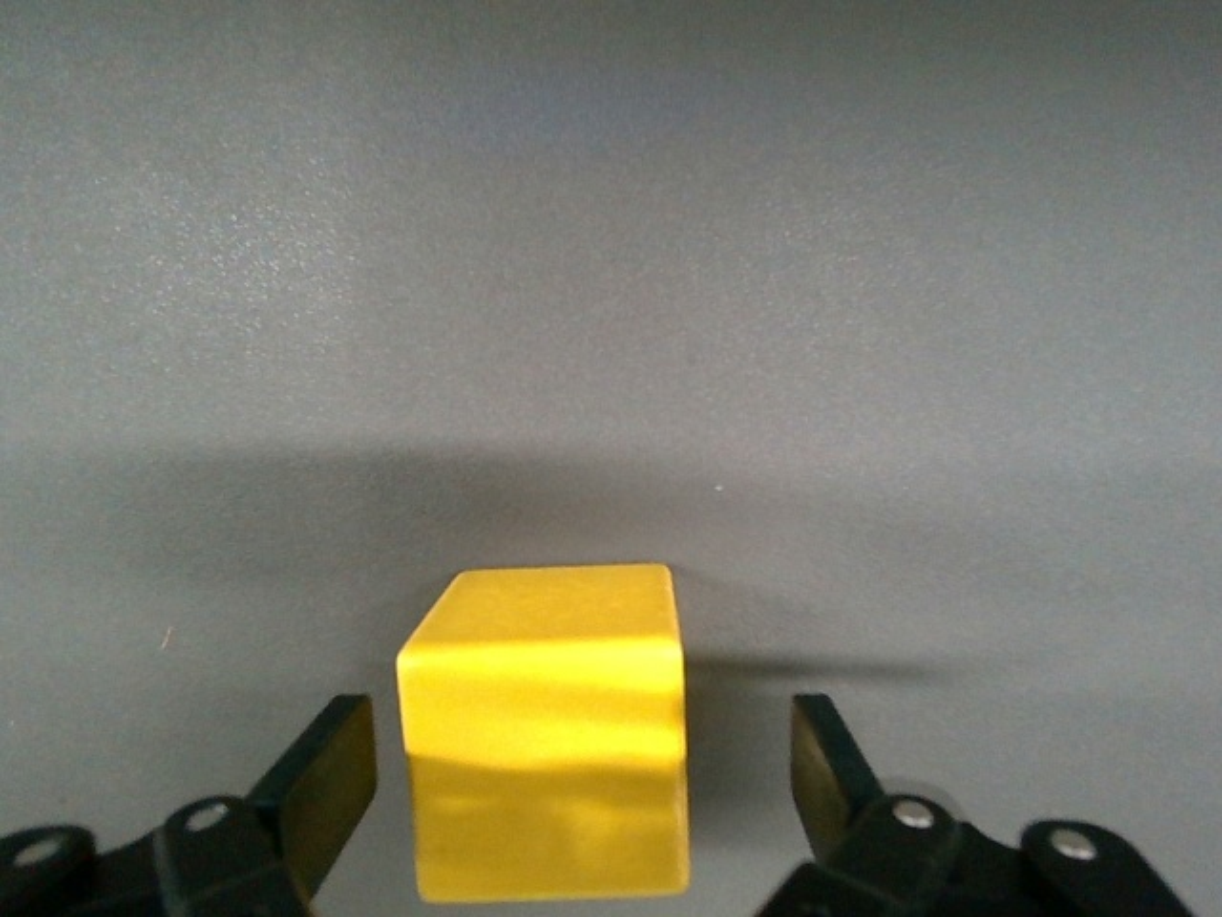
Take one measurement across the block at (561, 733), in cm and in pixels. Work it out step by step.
Actual span ≈ 4.8 cm
Edges: (404, 739), (686, 729)
Apparent span = √((686 − 404)² + (739 − 729)²) = 282 px
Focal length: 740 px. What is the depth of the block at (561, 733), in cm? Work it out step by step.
Depth = focal length × actual span / apparent span = 740 × 4.8 / 282 = 12.6 cm
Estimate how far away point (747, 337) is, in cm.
16.7
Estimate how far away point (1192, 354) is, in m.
0.167
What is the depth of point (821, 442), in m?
0.170
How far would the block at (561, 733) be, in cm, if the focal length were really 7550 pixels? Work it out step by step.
Depth = focal length × actual span / apparent span = 7550 × 4.8 / 282 = 128.5 cm
